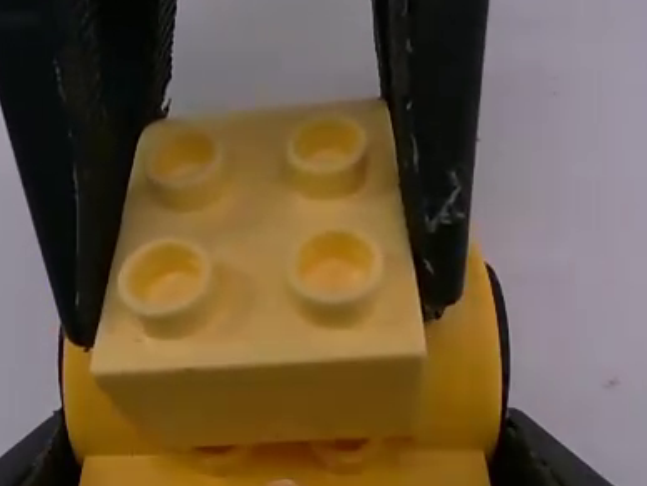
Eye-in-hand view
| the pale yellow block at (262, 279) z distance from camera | 67 millimeters |
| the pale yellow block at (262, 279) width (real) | 31 millimeters |
